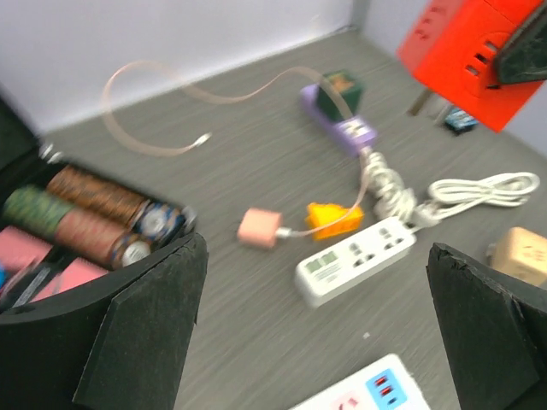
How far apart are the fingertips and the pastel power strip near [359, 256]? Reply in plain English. Around 30.9 cm, I'd say.
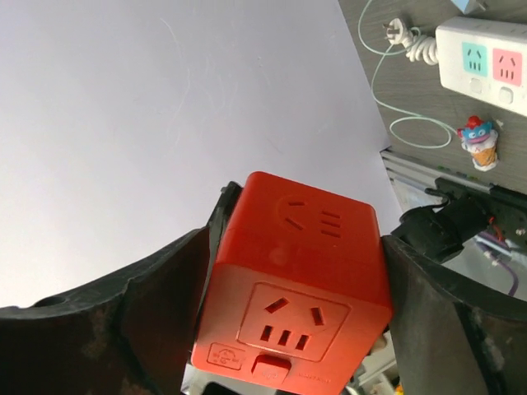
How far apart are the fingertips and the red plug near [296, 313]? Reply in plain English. Around 4.1 cm, I'd say.
